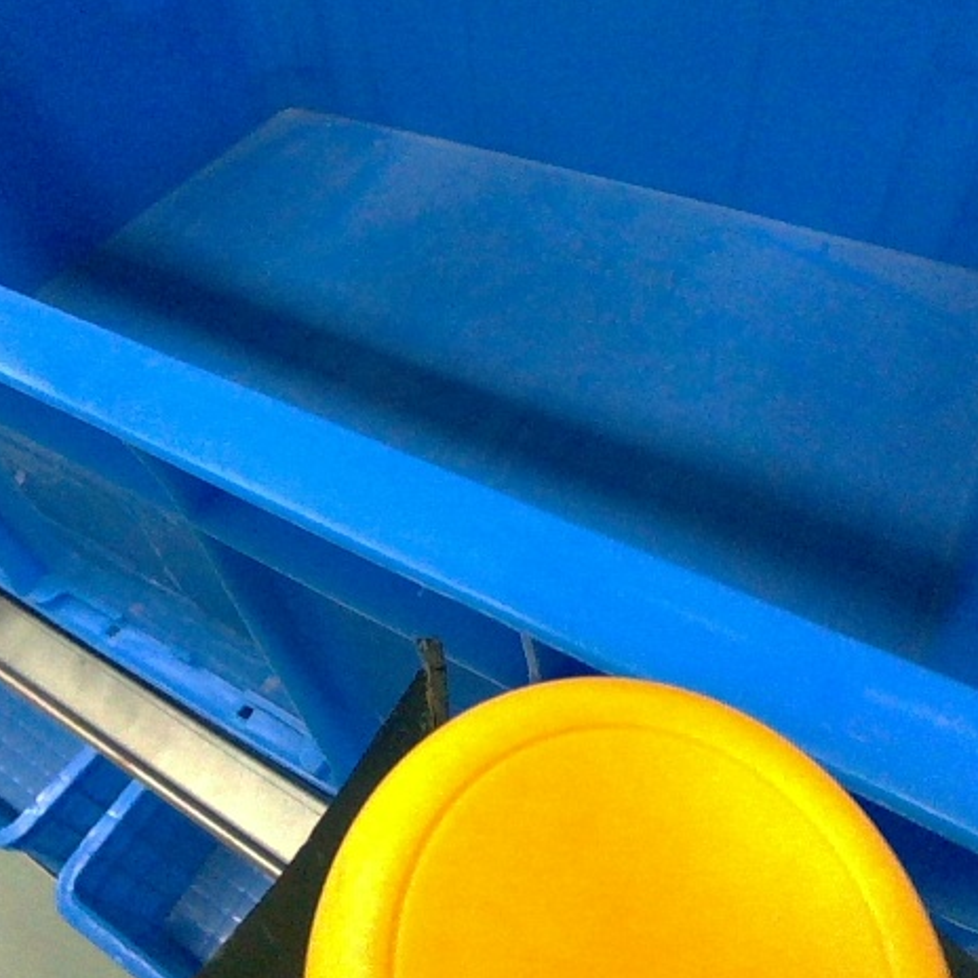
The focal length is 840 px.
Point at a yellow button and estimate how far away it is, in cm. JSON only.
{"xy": [629, 852], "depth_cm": 6.1}
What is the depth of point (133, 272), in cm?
41.4
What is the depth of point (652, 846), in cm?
6.1
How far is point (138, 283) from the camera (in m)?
0.410
